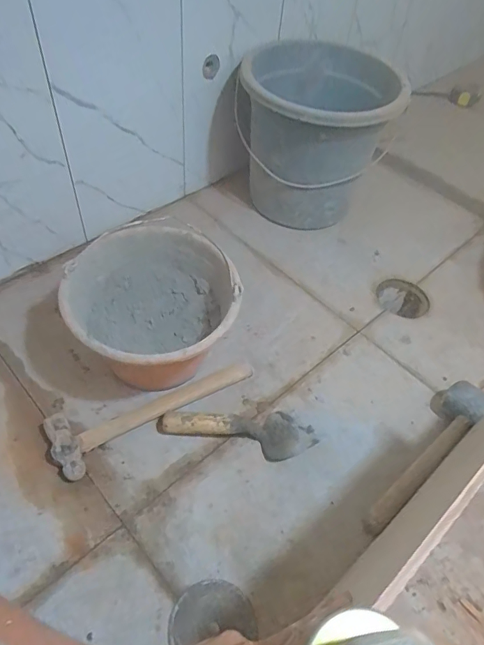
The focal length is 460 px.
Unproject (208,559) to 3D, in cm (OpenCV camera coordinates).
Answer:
(-4.2, 29.9, 58.6)

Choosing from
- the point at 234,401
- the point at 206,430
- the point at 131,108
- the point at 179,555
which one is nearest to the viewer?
the point at 179,555

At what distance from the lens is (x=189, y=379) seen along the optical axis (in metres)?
0.744

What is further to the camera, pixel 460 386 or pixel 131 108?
pixel 131 108

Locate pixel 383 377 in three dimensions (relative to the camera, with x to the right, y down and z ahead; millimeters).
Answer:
(240, 93, 789)

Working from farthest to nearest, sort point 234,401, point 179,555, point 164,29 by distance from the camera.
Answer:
point 164,29 → point 234,401 → point 179,555

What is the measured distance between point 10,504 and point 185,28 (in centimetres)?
78.0

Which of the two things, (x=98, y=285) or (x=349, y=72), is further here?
(x=349, y=72)

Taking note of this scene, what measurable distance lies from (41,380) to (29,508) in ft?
0.672

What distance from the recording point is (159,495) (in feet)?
2.077

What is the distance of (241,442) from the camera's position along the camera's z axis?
0.692 meters

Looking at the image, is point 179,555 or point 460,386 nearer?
point 179,555

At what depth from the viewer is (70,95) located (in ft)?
2.514

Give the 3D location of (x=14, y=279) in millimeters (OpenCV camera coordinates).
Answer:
(-418, -79, 853)

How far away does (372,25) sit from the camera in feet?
3.761

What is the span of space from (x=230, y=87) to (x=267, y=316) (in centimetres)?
47.2

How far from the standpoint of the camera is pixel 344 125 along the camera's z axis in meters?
0.780

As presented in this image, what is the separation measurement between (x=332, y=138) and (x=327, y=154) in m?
0.030

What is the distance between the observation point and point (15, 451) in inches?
25.61

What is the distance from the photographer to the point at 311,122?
30.89 inches

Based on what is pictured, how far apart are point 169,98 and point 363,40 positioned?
57.8 centimetres

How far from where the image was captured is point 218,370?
756 millimetres

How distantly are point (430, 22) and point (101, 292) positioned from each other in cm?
124.5
